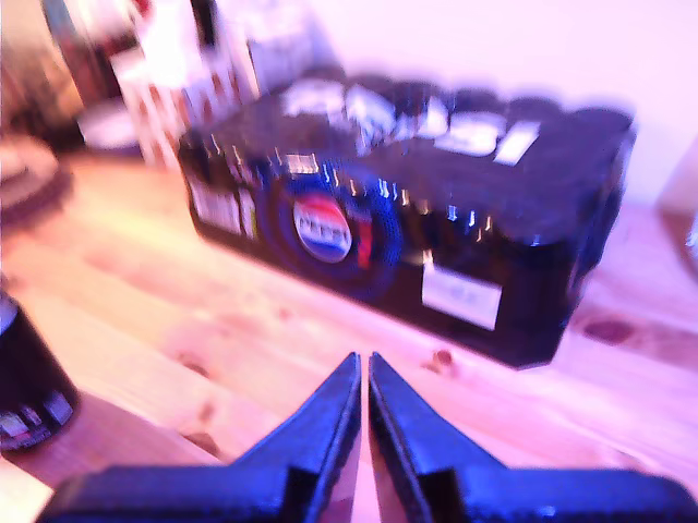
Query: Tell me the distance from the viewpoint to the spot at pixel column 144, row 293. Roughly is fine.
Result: About 0.49 meters
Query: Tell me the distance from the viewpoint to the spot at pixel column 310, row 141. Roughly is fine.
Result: About 0.46 meters
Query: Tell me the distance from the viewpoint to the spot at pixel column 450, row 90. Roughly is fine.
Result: About 0.53 meters
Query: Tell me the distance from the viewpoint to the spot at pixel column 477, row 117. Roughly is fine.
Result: About 0.48 meters
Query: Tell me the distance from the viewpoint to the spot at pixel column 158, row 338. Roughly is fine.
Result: About 0.44 meters
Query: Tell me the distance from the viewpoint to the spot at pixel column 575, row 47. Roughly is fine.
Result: About 0.50 meters
